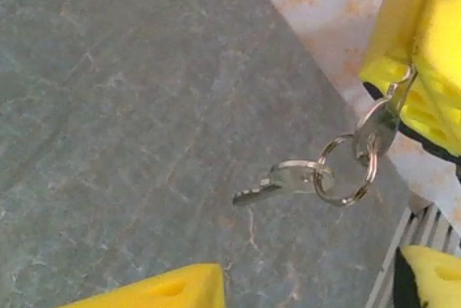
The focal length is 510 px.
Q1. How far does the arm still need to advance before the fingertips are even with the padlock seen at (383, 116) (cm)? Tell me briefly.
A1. About 2.0 centimetres, forward only.

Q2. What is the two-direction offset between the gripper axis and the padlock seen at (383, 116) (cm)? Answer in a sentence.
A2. Shift 1.5 centimetres right and 2.1 centimetres up.

